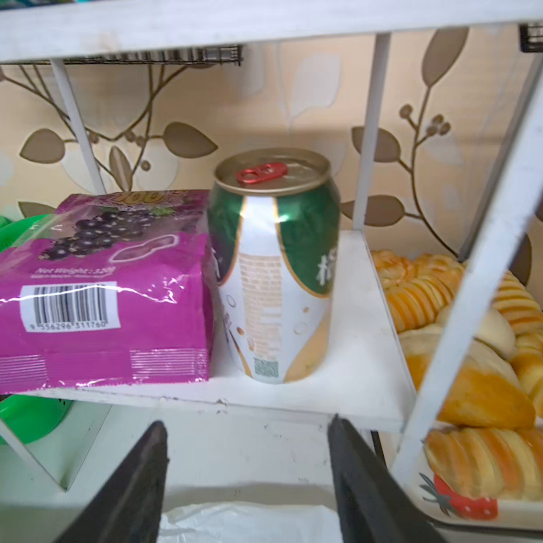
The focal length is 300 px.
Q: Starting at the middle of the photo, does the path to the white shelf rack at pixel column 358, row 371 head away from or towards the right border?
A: towards
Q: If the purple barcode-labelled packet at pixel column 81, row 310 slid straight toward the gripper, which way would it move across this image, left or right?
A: right
